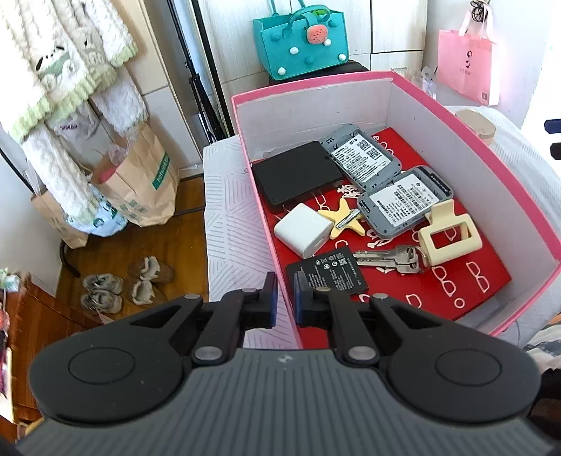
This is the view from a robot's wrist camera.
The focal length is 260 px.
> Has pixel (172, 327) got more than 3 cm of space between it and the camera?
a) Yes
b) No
a
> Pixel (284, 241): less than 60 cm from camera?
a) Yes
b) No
a
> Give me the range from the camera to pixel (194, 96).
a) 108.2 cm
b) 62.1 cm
a
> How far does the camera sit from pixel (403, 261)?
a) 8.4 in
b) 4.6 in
a
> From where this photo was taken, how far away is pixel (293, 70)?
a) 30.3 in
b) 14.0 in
a
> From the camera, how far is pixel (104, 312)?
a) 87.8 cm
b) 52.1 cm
a
